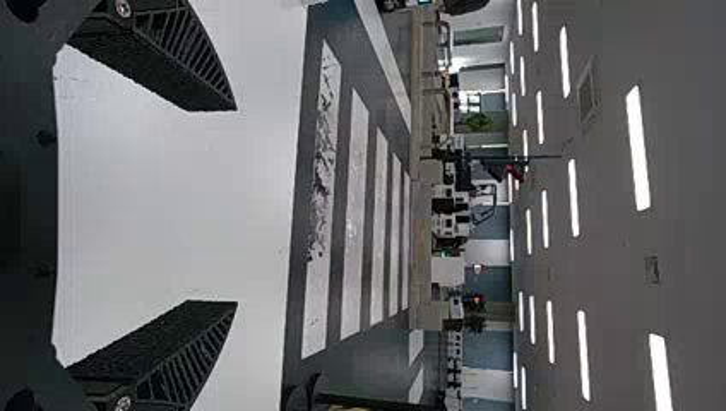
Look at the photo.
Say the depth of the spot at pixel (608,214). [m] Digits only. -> 4.553
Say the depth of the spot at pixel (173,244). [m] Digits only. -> 0.373
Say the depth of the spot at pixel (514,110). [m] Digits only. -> 12.425
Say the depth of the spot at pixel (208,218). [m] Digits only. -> 0.424
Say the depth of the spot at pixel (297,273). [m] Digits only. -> 2.306
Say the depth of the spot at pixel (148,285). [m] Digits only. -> 0.343
